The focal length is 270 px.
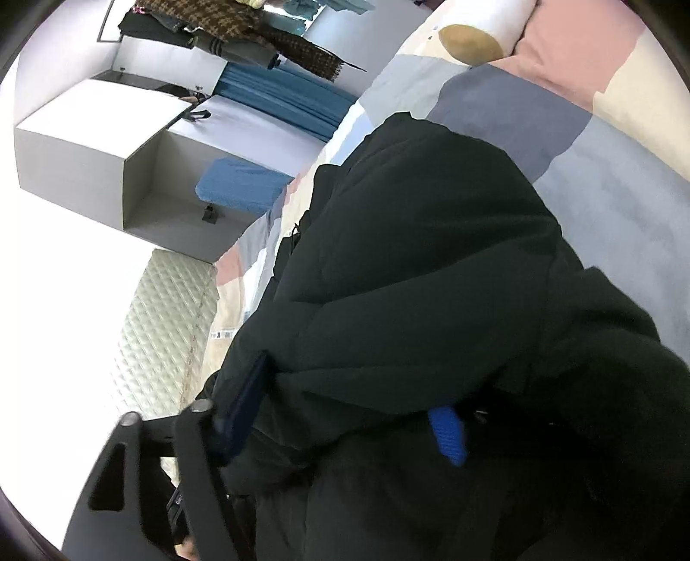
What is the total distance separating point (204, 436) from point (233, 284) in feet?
3.000

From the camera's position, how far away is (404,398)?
0.078 m

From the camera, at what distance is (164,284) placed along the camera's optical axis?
105.7 centimetres

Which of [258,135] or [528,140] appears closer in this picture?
[528,140]

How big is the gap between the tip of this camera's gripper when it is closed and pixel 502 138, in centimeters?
19.7

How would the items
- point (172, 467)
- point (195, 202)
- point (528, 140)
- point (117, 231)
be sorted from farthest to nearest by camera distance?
point (195, 202)
point (117, 231)
point (172, 467)
point (528, 140)

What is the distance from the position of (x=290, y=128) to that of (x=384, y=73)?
1.468 m

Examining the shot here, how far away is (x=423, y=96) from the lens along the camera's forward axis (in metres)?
0.279

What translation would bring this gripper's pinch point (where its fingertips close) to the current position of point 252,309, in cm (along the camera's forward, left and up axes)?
(63.1, 26.7, -3.6)

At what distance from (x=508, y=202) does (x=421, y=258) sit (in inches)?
1.75

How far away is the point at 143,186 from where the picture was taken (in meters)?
1.107

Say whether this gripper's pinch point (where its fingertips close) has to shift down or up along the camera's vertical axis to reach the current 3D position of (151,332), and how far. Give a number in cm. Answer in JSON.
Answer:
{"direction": "down", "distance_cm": 16.7}

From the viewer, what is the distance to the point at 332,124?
5.757 feet

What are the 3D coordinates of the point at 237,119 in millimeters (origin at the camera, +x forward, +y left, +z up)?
(1390, 676, 1076)

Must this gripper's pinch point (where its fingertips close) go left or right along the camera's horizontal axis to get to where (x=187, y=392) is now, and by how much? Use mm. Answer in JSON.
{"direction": "left", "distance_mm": 630}

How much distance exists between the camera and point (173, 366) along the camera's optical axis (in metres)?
0.907

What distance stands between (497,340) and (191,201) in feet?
5.661

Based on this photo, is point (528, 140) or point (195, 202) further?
point (195, 202)

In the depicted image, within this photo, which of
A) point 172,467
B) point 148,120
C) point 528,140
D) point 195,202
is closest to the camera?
point 528,140

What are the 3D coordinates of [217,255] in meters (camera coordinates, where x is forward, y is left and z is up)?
(1.352, 0.684, 0.163)

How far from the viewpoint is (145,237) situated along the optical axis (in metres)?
1.135

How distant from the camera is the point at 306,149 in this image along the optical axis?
1653 millimetres

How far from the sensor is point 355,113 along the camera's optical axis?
53.4 cm

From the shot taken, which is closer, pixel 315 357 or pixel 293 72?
pixel 315 357

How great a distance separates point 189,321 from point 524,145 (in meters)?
1.247

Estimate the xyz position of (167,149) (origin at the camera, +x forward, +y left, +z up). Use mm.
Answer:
(1086, 955, 738)

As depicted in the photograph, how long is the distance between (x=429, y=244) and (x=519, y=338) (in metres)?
0.047
